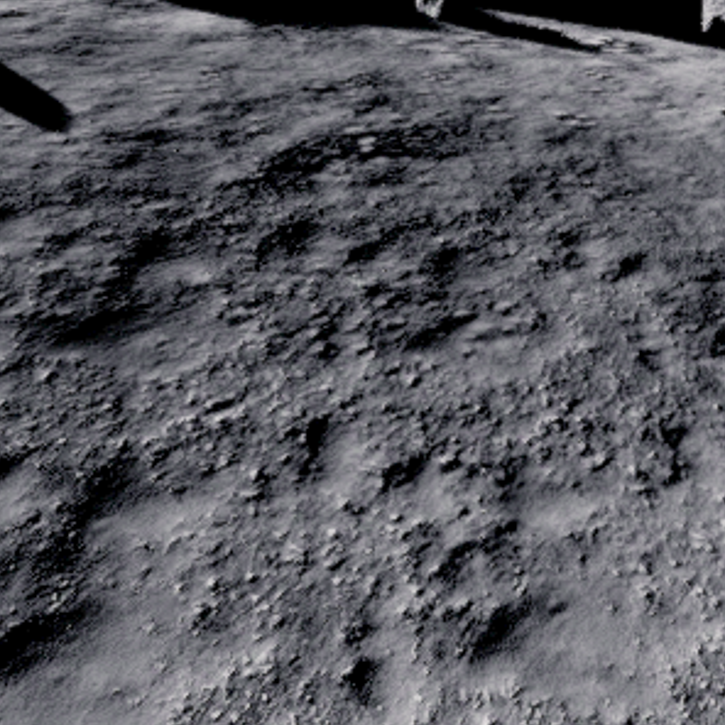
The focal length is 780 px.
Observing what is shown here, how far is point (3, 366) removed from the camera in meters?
8.77

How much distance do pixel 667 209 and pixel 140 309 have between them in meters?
8.92

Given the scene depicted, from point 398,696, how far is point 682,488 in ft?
13.2

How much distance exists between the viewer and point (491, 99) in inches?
638

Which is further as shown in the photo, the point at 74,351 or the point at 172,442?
the point at 74,351

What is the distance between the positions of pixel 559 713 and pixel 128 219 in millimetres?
8518

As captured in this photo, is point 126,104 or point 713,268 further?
point 126,104

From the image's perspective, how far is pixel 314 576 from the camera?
281 inches

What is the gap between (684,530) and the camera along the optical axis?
26.2 feet

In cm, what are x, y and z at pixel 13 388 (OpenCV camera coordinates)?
(-376, 29, 853)

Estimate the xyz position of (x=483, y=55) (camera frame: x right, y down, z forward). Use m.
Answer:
(2.85, -7.17, 18.37)

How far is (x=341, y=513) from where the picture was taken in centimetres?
772

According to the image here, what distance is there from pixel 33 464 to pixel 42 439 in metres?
0.33

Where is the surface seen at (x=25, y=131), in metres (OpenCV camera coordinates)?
(-5.39, -3.70, 12.73)

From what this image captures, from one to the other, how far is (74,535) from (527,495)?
4.46m

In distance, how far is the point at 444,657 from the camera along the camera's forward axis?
665 cm

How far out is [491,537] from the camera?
768 centimetres

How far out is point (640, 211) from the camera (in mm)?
13126

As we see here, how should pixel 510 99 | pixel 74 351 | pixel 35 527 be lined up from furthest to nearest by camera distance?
pixel 510 99, pixel 74 351, pixel 35 527

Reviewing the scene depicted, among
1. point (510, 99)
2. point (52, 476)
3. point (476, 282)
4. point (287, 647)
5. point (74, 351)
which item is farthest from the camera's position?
point (510, 99)

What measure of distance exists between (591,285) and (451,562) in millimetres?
5469

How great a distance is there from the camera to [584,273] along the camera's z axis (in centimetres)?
1149

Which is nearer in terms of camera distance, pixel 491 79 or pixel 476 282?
pixel 476 282
